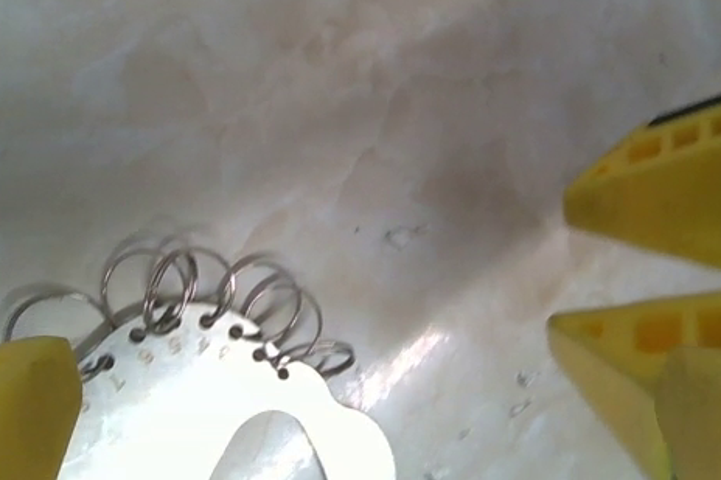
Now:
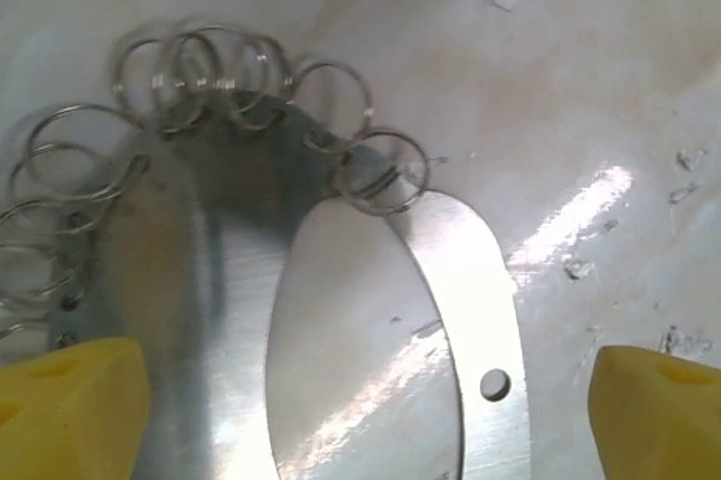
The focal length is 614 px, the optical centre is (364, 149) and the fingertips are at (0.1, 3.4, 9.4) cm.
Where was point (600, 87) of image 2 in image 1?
[465, 314]
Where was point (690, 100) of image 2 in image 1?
[530, 328]
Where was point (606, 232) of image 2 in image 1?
[460, 440]
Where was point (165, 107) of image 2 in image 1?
[133, 309]
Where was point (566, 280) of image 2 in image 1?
out of view
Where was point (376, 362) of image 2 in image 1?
out of view
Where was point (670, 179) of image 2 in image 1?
[512, 394]
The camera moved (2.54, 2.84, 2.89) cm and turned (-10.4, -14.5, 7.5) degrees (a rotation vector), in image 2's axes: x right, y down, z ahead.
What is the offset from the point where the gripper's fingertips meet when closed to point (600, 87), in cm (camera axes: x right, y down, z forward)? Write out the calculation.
In image 1: (465, 314)
Lens distortion: small
Without the rotation = (465, 314) rotated by (10.4, 14.5, -7.5) degrees = (644, 181)
Parallax in y = 181 - 87 = 94 px
Pixels from centre = 181 - 149 = 32 px
Depth = (focal length * move down - pixels from centre * move ahead) / parallax = (614 * 2.84 - 32 * 2.89) / 94 = (1743.76 - 92.48) / 94 = 1651.28 / 94 = 17.6 cm
Right of the camera = (x - centre x) * depth / focal length = (600 - 364) * 17.6 / 614 = 6.8 cm
Down from the camera = (y - centre y) * depth / focal length = (87 - 149) * 17.6 / 614 = -1.8 cm
From the fingertips = (right, down, depth) - fingertips = (6.8, -1.8, 17.6) - (0.1, 3.4, 9.4) = (6.7, -5.2, 8.2) cm
Between the fingers? no
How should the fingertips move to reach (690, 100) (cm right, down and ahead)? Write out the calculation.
In image 1: (530, 328)
Lens distortion: small
Without the rotation = (530, 328) rotated by (10.4, 14.5, -7.5) degrees = (721, 189)
Parallax in y = 189 - 100 = 89 px
Pixels from centre = 189 - 149 = 40 px
Depth = (focal length * move down - pixels from centre * move ahead) / parallax = (614 * 2.84 - 40 * 2.89) / 89 = (1743.76 - 115.6) / 89 = 1628.16 / 89 = 18.3 cm
Right of the camera = (x - centre x) * depth / focal length = (690 - 364) * 18.3 / 614 = 9.7 cm
Down from the camera = (y - centre y) * depth / focal length = (100 - 149) * 18.3 / 614 = -1.5 cm
From the fingertips = (right, down, depth) - fingertips = (9.7, -1.5, 18.3) - (0.1, 3.4, 9.4) = (9.6, -4.9, 8.9) cm
Between the fingers? no
